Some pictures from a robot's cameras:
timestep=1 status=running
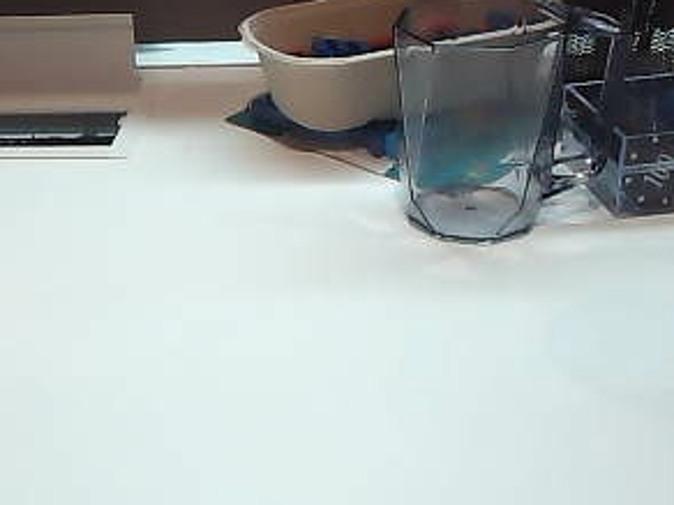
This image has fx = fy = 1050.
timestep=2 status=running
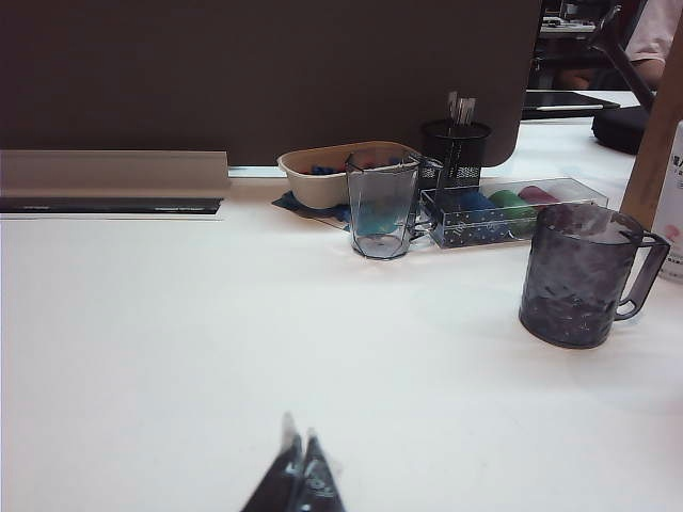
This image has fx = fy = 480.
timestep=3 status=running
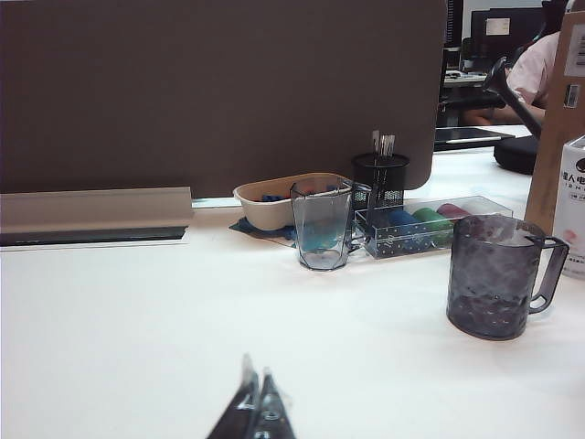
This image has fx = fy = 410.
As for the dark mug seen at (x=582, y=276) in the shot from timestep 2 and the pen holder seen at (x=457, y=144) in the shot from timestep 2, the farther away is the pen holder.
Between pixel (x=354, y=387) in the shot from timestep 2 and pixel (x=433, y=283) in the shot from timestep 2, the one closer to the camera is pixel (x=354, y=387) in the shot from timestep 2.
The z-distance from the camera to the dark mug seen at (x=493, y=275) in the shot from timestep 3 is 37 centimetres.
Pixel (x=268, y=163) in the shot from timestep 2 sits 72 centimetres from the camera.
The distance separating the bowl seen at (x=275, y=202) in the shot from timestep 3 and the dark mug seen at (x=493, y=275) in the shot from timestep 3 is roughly 30 centimetres.
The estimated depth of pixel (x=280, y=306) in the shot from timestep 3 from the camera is 45 centimetres.
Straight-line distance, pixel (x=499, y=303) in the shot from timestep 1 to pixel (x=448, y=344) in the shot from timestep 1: 4 centimetres.
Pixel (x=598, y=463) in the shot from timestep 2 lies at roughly 30 centimetres from the camera.
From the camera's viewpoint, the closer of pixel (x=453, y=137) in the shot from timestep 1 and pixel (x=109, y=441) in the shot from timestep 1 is pixel (x=109, y=441) in the shot from timestep 1.
